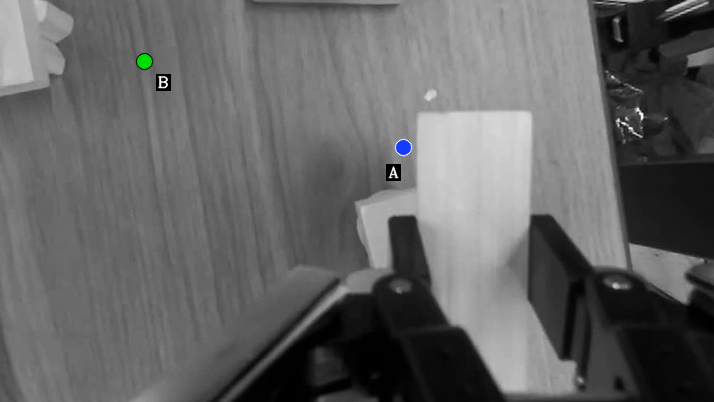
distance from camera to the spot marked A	26.6 cm.
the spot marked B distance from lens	25.9 cm.
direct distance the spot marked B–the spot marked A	11.3 cm.
